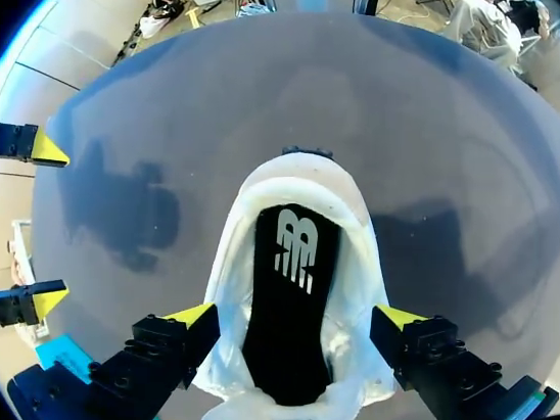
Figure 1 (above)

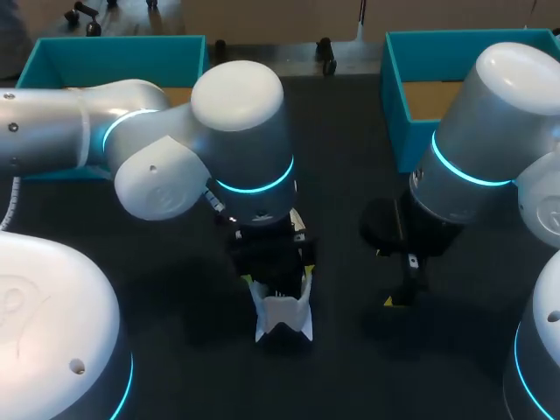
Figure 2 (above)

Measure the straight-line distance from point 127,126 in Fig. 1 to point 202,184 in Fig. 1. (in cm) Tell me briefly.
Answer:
Roughly 18.1 cm in a straight line.
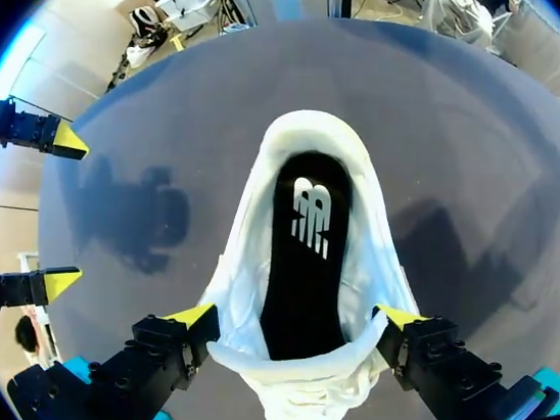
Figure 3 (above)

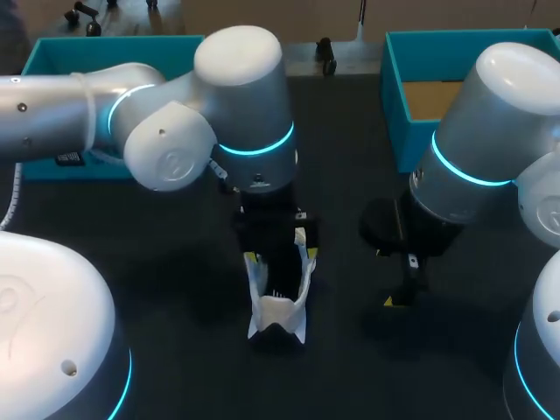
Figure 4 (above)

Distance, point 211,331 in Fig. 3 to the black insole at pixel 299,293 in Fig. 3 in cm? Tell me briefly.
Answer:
approx 8.4 cm
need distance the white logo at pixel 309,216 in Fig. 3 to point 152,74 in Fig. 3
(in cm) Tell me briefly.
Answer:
~38.4 cm
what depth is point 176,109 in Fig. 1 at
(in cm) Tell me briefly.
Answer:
About 22.5 cm.
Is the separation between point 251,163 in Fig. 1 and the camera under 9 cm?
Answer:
No
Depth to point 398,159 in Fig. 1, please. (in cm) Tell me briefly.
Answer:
17.8 cm from the camera.
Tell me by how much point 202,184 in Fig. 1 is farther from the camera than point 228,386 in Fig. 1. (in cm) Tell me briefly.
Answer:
Looks like 11.7 cm.
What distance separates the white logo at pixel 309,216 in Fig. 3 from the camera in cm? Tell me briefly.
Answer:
Depth: 16.0 cm.
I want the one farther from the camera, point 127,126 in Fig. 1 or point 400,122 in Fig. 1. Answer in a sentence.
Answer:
Point 127,126 in Fig. 1 sits farther back.
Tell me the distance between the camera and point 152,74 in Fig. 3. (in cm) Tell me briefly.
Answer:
28.7 cm, roughly.
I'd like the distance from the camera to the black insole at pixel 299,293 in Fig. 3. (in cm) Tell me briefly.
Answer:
Close to 15.4 cm.
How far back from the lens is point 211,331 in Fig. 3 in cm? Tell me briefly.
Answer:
Estimated at 8.7 cm.
